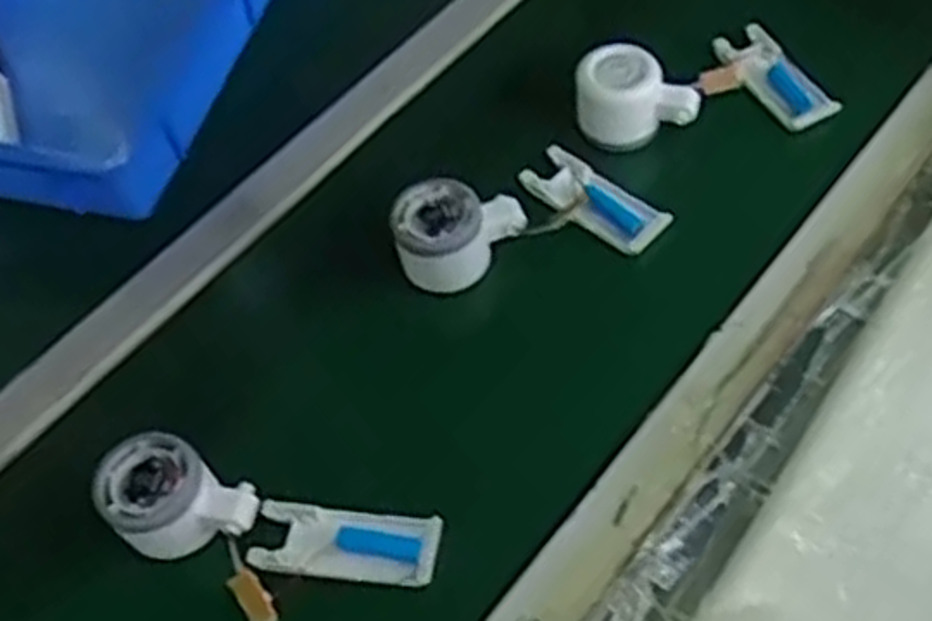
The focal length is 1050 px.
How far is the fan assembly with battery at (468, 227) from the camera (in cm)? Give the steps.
Edge pixels: (404, 272), (672, 214)
Real span ≈ 18.3 cm
Span in the image = sqrt((672 - 404)^2 + (272 - 214)^2) = 274 px
Depth = focal length * real span / span in the image = 1050 * 18.3 / 274 = 70.1 cm
